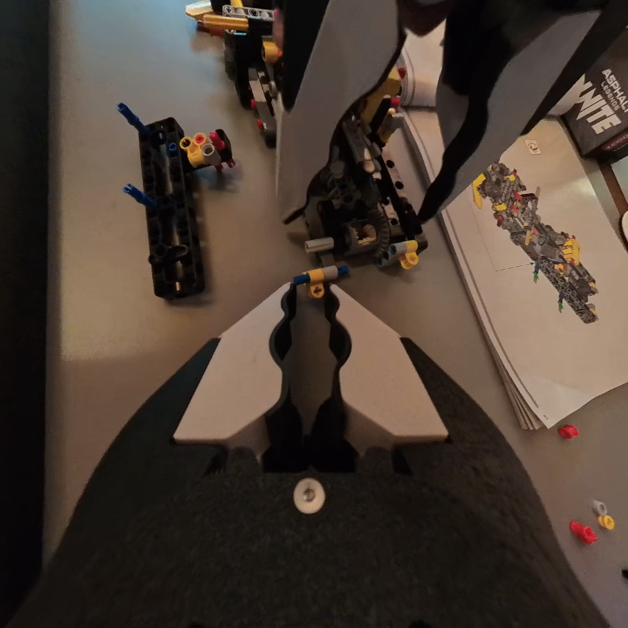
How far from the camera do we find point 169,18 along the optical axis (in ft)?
0.615

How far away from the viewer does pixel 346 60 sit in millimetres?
82

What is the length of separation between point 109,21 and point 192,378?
0.832 ft

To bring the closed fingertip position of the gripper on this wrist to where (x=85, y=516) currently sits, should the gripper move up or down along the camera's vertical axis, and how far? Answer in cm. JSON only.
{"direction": "down", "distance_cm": 5.4}

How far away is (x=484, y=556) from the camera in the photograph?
0.138 feet

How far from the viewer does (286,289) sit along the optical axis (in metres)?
0.125

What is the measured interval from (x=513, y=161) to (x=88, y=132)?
1.057 ft

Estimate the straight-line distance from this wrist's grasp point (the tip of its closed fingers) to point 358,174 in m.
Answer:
0.067

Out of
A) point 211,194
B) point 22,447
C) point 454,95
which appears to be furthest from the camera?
point 211,194

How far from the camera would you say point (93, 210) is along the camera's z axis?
14.3cm

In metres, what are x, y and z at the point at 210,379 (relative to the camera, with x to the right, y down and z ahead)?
(-0.031, 0.020, 0.079)

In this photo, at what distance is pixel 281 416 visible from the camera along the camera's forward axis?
0.234 ft

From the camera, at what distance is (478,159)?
0.123 meters

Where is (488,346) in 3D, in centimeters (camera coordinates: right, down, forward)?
(12.2, 2.3, 18.5)

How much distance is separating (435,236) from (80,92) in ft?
0.806

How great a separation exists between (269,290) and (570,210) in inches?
11.32

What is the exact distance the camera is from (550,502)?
0.543 feet

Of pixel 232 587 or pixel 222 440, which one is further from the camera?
pixel 222 440

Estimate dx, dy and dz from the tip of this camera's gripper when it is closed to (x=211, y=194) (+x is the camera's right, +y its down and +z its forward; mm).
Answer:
(-63, -58, 10)

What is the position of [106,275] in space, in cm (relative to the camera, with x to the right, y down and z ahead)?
(-10.7, -2.0, 13.6)

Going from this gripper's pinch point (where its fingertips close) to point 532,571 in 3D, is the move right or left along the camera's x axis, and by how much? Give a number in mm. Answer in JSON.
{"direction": "right", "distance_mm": 35}

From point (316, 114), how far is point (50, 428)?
6.68 inches

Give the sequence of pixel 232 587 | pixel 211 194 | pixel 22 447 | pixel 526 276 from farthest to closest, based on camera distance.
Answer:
pixel 526 276 → pixel 211 194 → pixel 22 447 → pixel 232 587

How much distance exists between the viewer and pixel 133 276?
0.458 ft

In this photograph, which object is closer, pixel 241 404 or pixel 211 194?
pixel 241 404

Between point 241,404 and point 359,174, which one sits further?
point 359,174

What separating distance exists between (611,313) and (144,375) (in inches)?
13.62
